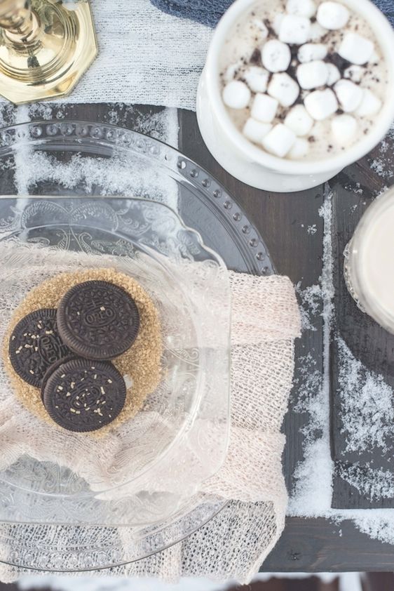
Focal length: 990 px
width of the marshmallow at 356,49 in cm?
~1.3 cm
Estimate the distance that separates the chocolate sandwich cookie at 84,394 and the marshmallow at 356,49. Give it in cm.
~21.7 cm
Estimate the chocolate sandwich cookie at 84,394's real width, not how big it looks in the image. Give it in cm.
~4.3 cm
Give the depth of the chocolate sandwich cookie at 84,394 relative to the camera. Give it in cm.
~50.9 cm
